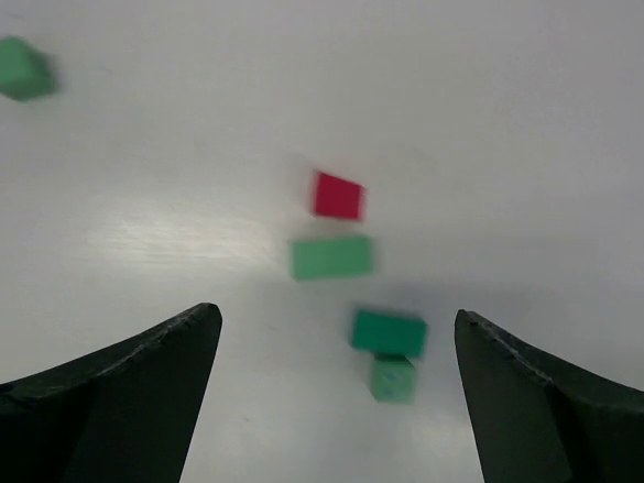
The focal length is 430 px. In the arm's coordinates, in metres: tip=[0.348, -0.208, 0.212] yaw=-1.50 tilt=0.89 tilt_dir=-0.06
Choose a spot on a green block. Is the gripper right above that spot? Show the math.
Green block: at (341, 255)
Going straight down, the gripper lands at: (306, 287)
Error right in the image ≈ 0.025 m
Error up in the image ≈ 0.024 m
Image right, in the arm's axes = (cos(yaw), sin(yaw)) = (cos(-1.50), sin(-1.50)) = (0.071, -0.997)
Image up, in the arm's axes = (-sin(yaw), cos(yaw)) = (0.997, 0.071)
Move = error right · image right + error up · image up = 0.025 · (0.071, -0.997) + 0.024 · (0.997, 0.071) = (0.026, -0.023) m
Target = tip + move = (0.348, -0.208) + (0.026, -0.023) = (0.374, -0.231) m
Distance to move = √(0.026² + (-0.023)²) = 0.035 m
Lined up (within 0.02 m)? 0.035 ≥ 0.02, so no
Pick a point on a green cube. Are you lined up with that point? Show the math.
Green cube: at (25, 76)
Going straight down, the gripper lands at: (306, 287)
Error right in the image ≈ -0.197 m
Error up in the image ≈ 0.147 m
Image right, in the arm's axes = (cos(yaw), sin(yaw)) = (cos(-1.50), sin(-1.50)) = (0.071, -0.997)
Image up, in the arm's axes = (-sin(yaw), cos(yaw)) = (0.997, 0.071)
Move = error right · image right + error up · image up = -0.197 · (0.071, -0.997) + 0.147 · (0.997, 0.071) = (0.133, 0.207) m
Target = tip + move = (0.348, -0.208) + (0.133, 0.207) = (0.481, -0.001) m
Distance to move = √(0.133² + 0.207²) = 0.246 m
Lined up (within 0.02 m)? 0.246 ≥ 0.02, so no
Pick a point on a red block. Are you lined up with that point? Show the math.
Red block: at (338, 198)
Going straight down, the gripper lands at: (306, 287)
Error right in the image ≈ 0.023 m
Error up in the image ≈ 0.069 m
Image right, in the arm's axes = (cos(yaw), sin(yaw)) = (cos(-1.50), sin(-1.50)) = (0.071, -0.997)
Image up, in the arm's axes = (-sin(yaw), cos(yaw)) = (0.997, 0.071)
Move = error right · image right + error up · image up = 0.023 · (0.071, -0.997) + 0.069 · (0.997, 0.071) = (0.070, -0.018) m
Target = tip + move = (0.348, -0.208) + (0.070, -0.018) = (0.418, -0.226) m
Distance to move = √(0.070² + (-0.018)²) = 0.072 m
Lined up (within 0.02 m)? 0.072 ≥ 0.02, so no
